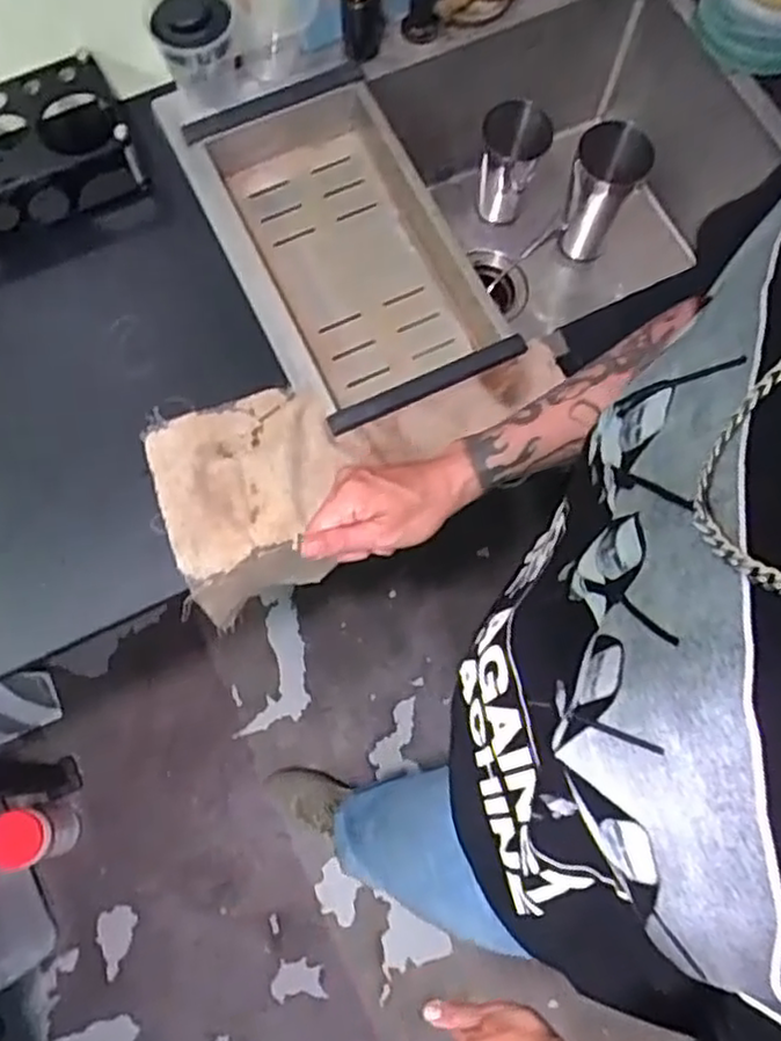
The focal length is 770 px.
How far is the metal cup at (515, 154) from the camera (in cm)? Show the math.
Opposite edges: (517, 98), (508, 224)
Real size ≈ 16.1 cm
Size in pixels = √((517 − 508)² + (224 − 98)²) = 126 px
Distance from the camera = focal length × real size / size in pixels = 770 × 16.1 / 126 = 98.4 cm
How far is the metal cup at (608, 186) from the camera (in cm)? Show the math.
Opposite edges: (638, 127), (560, 250)
Real size ≈ 18.0 cm
Size in pixels = √((638 − 560)² + (250 − 127)²) = 146 px
Distance from the camera = focal length × real size / size in pixels = 770 × 18.0 / 146 = 94.9 cm
